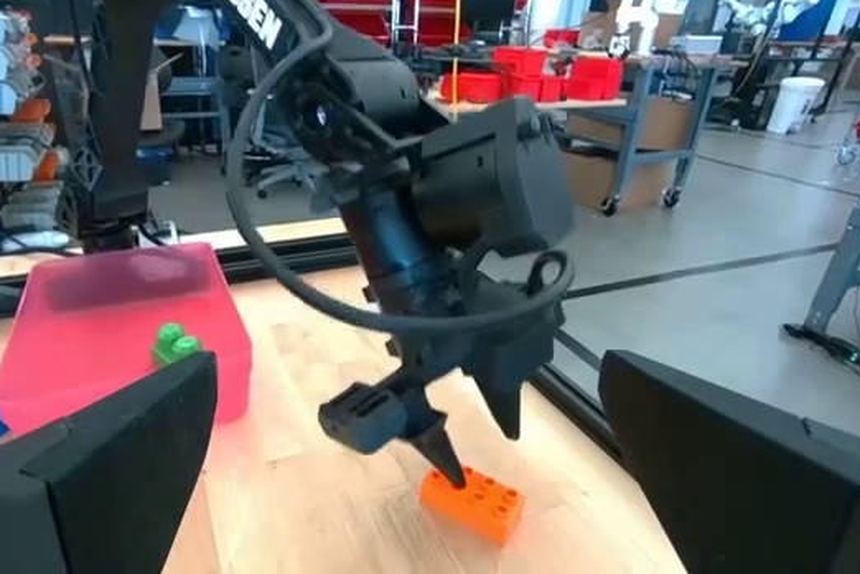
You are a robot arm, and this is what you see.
- So how long's the orange eight-stud block in centimeters?
- about 6.5 cm
- How much is the width of the orange eight-stud block in centimeters?
- about 3.8 cm
